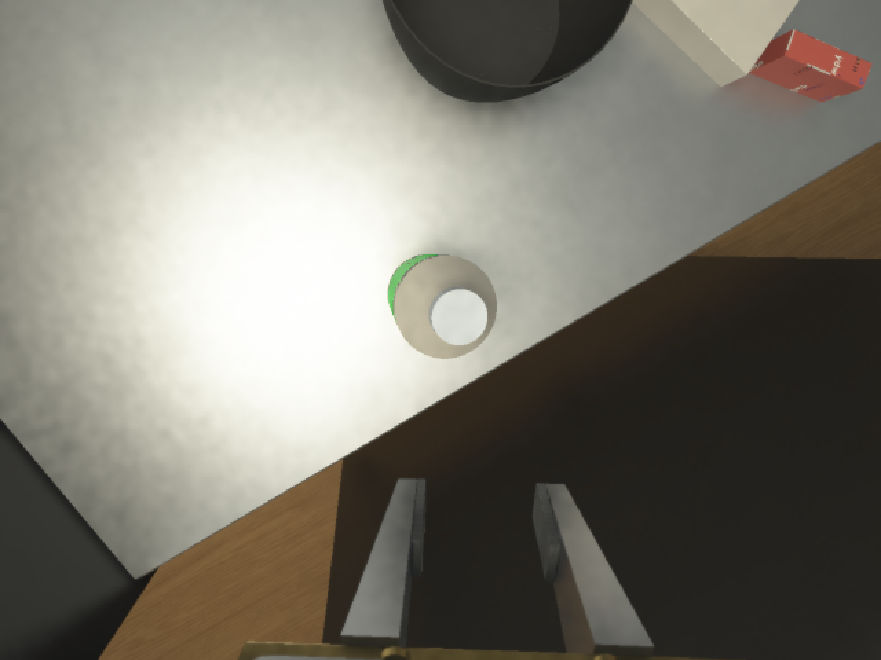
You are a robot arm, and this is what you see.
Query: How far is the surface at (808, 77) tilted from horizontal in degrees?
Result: 90
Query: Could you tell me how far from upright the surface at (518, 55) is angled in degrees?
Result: 90
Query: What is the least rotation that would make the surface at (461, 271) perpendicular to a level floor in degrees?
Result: 34
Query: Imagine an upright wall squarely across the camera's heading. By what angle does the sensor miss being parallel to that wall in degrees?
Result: 77
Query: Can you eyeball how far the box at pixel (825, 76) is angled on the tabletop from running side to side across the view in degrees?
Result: 15
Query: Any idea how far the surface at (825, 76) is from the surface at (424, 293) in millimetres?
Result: 378
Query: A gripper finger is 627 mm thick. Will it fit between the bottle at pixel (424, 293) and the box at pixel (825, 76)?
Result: No.
